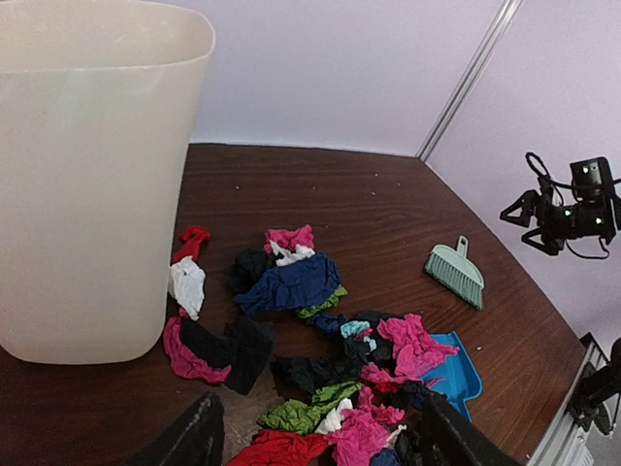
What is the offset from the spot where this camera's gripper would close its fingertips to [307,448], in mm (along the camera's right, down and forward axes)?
(-11, 125, 153)

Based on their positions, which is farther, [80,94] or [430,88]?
[430,88]

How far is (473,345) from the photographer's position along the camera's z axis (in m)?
0.442

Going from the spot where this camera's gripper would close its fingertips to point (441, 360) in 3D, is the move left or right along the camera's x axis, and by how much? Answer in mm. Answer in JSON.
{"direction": "right", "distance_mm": 151}

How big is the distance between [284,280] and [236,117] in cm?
37.1

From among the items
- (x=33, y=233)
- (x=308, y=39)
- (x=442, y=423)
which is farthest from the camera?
(x=308, y=39)

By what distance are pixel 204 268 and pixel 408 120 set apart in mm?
689

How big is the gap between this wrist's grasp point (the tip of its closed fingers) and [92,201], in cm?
12.8

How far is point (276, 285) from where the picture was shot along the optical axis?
1.176 ft

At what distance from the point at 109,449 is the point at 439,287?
0.495 metres

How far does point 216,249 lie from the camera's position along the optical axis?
398 mm

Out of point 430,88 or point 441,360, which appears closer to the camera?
point 441,360

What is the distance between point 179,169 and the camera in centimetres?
16.0

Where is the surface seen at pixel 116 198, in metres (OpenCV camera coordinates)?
(-0.093, -0.020, 0.131)

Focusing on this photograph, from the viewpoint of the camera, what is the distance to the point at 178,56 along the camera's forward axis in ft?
0.736

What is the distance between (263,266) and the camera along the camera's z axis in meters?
0.373

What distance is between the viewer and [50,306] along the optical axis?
157mm

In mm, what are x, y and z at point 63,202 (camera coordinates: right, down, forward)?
(-111, -18, 112)

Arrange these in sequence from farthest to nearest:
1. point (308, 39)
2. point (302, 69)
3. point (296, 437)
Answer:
point (302, 69)
point (308, 39)
point (296, 437)

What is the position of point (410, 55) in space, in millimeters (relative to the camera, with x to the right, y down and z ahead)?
(217, -439, 661)

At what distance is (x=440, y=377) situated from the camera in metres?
0.375

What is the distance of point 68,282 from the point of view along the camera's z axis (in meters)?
0.150

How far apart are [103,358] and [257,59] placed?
51.7 cm

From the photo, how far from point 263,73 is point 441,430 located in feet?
1.978

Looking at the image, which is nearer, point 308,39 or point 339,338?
point 339,338

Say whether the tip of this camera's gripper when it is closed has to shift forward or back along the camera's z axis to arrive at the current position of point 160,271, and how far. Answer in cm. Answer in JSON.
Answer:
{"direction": "forward", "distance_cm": 11.4}

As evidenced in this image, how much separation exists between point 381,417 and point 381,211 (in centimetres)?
41.2
